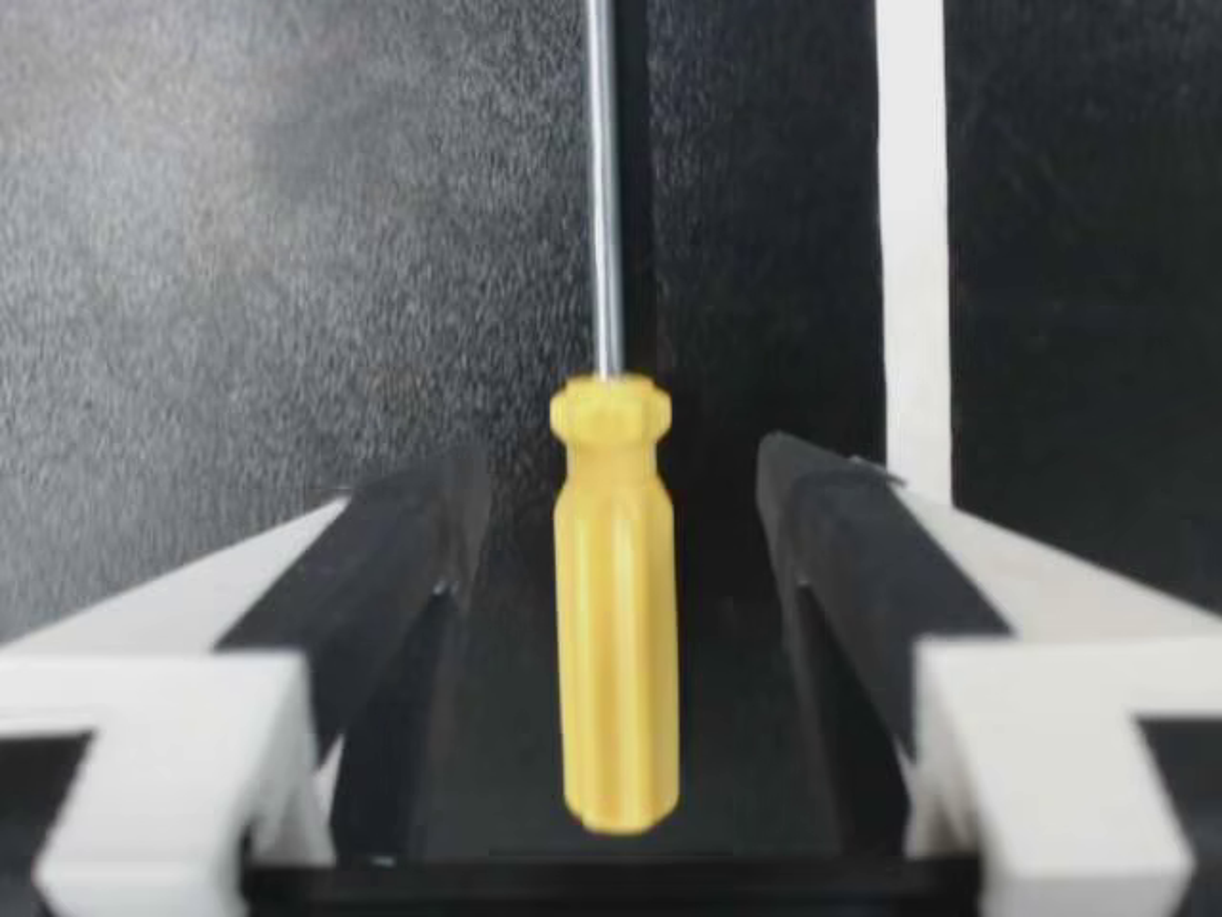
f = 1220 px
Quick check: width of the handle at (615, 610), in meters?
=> 0.017 meters
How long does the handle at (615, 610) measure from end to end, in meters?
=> 0.064 meters
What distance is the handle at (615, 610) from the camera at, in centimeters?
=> 16.9 centimeters
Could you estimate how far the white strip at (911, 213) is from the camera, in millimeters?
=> 172 millimeters
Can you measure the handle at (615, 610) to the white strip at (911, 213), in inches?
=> 2.7 inches
